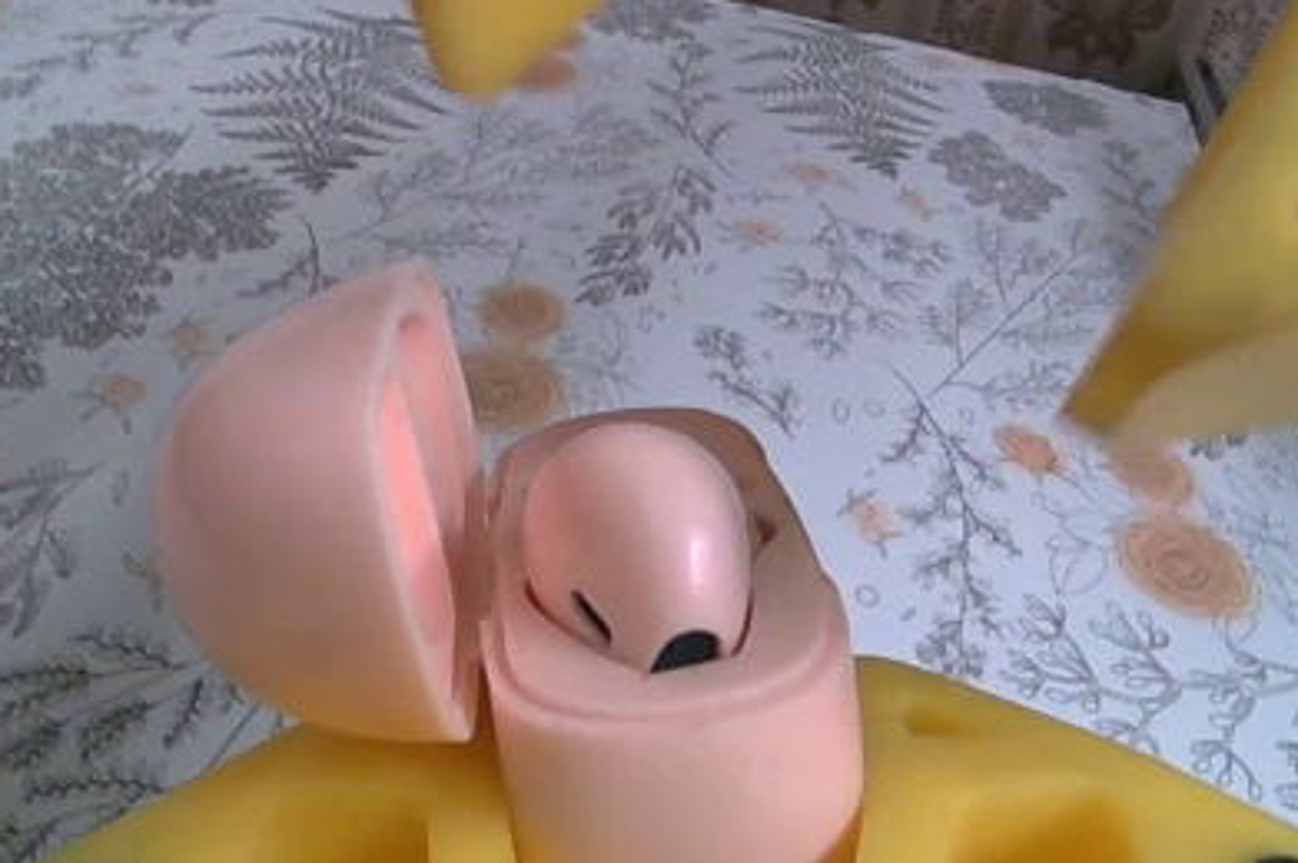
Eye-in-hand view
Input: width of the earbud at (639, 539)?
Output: 0.013 m
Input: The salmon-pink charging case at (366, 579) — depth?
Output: 0.066 m
